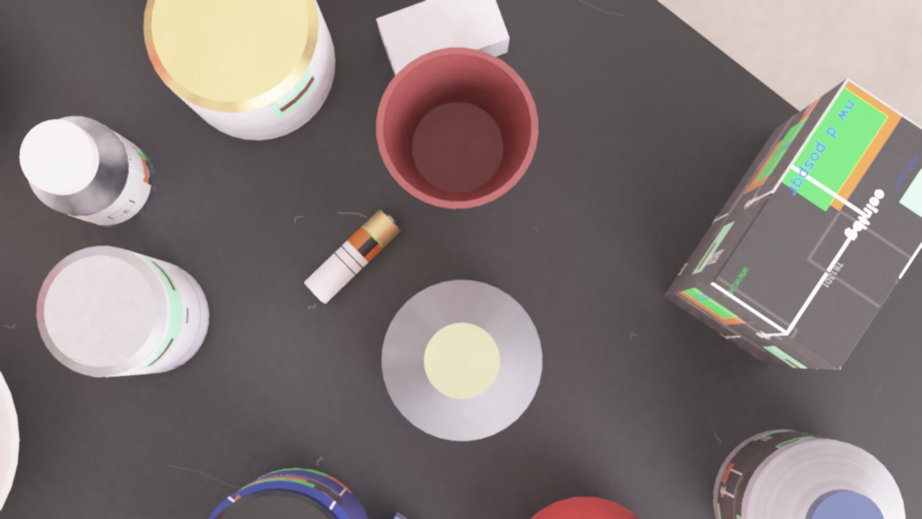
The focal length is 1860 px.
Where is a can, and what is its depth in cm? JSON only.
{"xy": [120, 313], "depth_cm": 75.0}
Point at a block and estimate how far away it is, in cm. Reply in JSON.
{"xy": [442, 29], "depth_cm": 85.0}
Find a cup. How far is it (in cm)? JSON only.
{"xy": [457, 127], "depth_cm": 88.4}
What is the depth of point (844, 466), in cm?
76.4
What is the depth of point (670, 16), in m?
0.89
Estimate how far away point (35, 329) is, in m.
0.88
